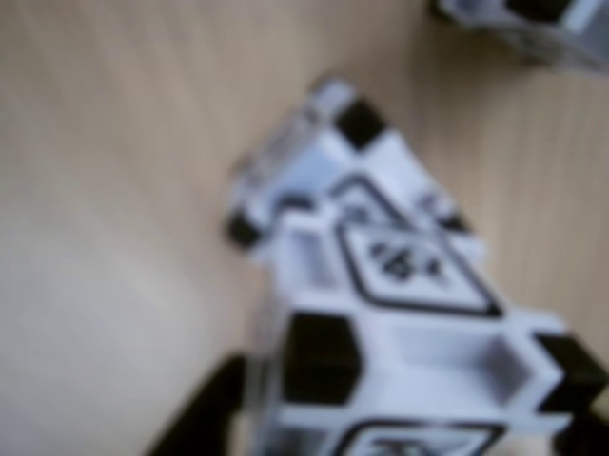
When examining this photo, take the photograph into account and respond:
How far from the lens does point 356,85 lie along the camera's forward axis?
4.17 inches

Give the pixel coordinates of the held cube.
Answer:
(408,313)

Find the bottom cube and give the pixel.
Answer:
[314, 142]

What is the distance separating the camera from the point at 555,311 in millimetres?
151

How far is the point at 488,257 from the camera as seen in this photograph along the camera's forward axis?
138mm

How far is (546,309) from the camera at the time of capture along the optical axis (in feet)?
0.494

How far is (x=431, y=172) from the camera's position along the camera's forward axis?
0.120m
